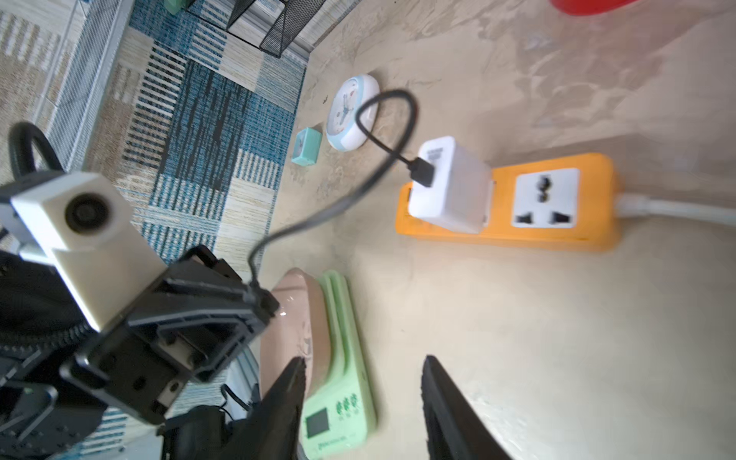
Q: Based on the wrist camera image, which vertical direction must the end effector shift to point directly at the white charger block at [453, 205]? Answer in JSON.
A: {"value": "up"}
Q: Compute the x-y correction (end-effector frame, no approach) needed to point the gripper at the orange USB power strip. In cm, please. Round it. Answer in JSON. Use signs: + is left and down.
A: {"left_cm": -12, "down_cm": -3}
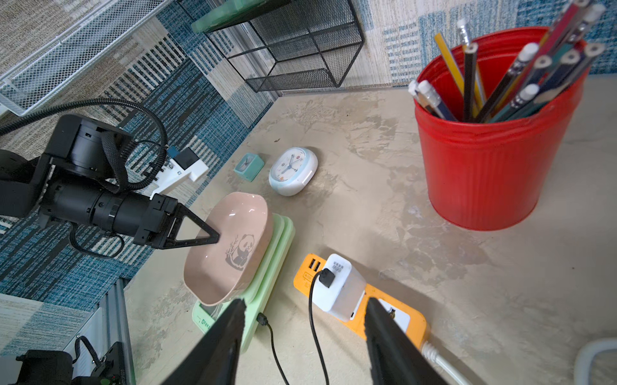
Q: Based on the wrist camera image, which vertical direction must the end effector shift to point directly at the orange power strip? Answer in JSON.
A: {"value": "down"}
